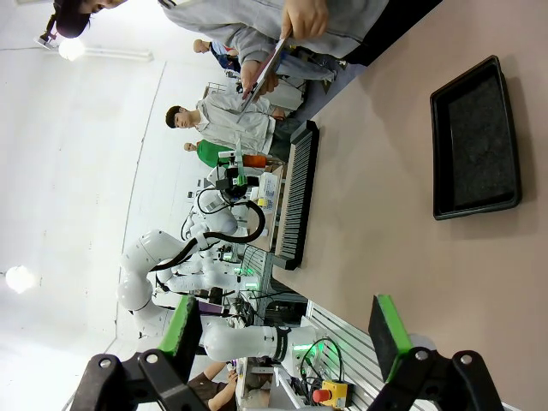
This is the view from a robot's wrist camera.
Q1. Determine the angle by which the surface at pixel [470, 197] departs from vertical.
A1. ~85 deg

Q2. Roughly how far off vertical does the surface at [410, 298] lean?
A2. ~90 deg

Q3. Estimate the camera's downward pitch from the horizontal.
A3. ~13 deg

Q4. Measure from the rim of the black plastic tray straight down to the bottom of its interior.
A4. ~0.018 metres

